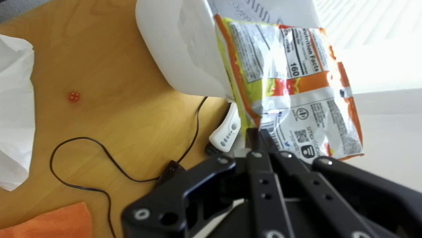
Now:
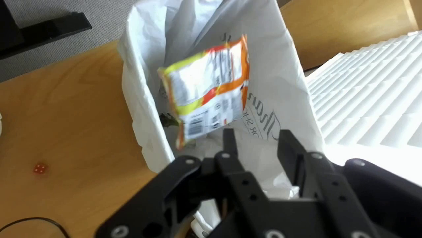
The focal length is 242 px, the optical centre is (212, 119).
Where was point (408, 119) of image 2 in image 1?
[383, 24]
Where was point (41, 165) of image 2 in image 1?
[75, 93]
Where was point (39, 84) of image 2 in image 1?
[55, 16]
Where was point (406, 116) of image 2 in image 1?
[381, 22]
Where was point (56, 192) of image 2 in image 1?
[92, 118]
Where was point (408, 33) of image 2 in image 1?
out of view
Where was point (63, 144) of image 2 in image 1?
[89, 74]
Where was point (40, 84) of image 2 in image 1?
[56, 15]
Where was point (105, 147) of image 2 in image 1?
[126, 76]
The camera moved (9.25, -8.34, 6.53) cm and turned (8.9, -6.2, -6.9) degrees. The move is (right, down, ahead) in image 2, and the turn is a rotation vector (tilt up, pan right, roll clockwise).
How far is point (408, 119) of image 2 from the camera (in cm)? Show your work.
In image 1: (383, 24)
Lens distortion: small
Corrected for the turn = (383, 24) rotated by (-8.9, 6.2, 6.9) degrees = (426, 82)
Shift in y = 82 - 119 = -37 px
Pixels from centre = 82 - 119 = -37 px
Depth = (focal length * move down - pixels from centre * move ahead) / shift = (242 * (-8.34) - (-37) * 6.53) / (-37) = (-2018.28 - (-241.61)) / (-37) = -1776.67 / (-37) = 48.0 cm
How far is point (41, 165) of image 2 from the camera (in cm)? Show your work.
In image 1: (75, 93)
Lens distortion: small
Corrected for the turn = (75, 93) rotated by (-8.9, 6.2, 6.9) degrees = (110, 117)
Shift in x = 110 - 41 = 69 px
Pixels from centre = 110 - 212 = -102 px
Depth = (focal length * move right - pixels from centre * move ahead) / shift = (242 * 9.25 - (-102) * 6.53) / 69 = (2238.5 - (-666.06)) / 69 = 2904.56 / 69 = 42.1 cm
